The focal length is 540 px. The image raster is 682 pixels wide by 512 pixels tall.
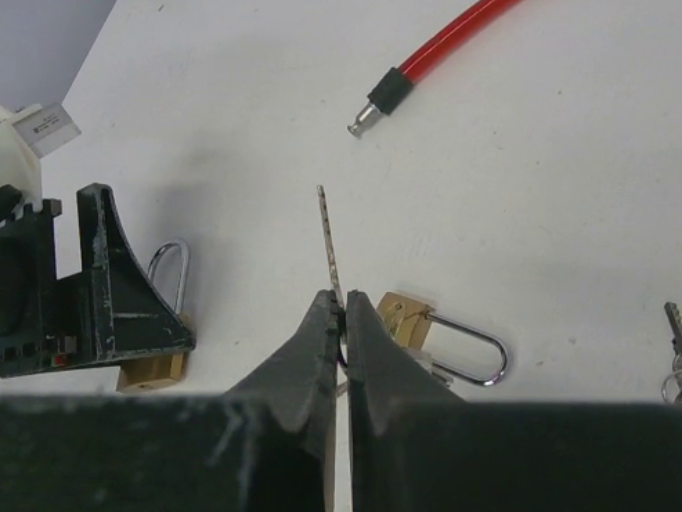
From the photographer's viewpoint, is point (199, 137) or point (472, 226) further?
point (199, 137)

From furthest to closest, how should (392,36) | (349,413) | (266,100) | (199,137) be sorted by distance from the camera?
(199,137)
(266,100)
(392,36)
(349,413)

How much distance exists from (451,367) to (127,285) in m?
0.191

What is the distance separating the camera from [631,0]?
274mm

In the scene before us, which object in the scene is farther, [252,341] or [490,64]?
[252,341]

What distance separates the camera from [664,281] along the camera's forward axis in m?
0.216

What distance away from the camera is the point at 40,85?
0.747 meters

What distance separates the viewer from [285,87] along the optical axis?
423 mm

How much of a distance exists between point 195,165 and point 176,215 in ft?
0.151

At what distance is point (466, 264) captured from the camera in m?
0.270

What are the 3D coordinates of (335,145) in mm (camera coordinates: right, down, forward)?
(-4, -74, 362)

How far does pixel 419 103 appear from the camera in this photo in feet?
1.091

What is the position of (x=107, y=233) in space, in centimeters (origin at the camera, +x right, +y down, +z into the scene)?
(-13.3, -1.3, 30.7)

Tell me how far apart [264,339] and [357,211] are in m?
0.097

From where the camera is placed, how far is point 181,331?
1.152 feet

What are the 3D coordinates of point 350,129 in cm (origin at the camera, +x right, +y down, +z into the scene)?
(0.6, -8.2, 34.5)

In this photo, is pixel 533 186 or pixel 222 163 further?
pixel 222 163

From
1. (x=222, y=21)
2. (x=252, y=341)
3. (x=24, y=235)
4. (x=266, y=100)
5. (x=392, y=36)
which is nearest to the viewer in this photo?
(x=24, y=235)

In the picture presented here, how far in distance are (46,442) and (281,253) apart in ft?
1.049

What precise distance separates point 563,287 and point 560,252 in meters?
0.017

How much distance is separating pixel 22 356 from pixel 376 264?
0.652 ft

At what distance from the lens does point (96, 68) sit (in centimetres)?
68.6

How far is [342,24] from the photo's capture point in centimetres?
41.3
